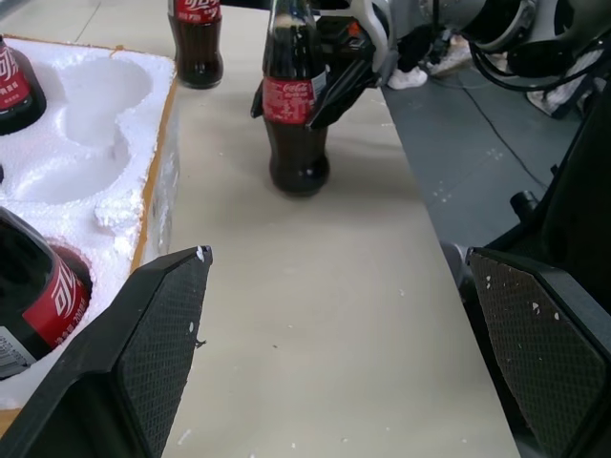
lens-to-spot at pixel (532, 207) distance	24.7 inches
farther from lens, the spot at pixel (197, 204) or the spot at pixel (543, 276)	The spot at pixel (197, 204)
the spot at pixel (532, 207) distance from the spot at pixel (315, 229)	19.0 inches
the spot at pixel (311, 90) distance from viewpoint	10.7 inches
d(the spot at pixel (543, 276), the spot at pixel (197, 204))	11.3 inches
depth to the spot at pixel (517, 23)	11.9 inches
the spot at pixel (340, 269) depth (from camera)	11.9 inches
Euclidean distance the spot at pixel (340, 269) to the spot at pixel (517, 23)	9.8 inches
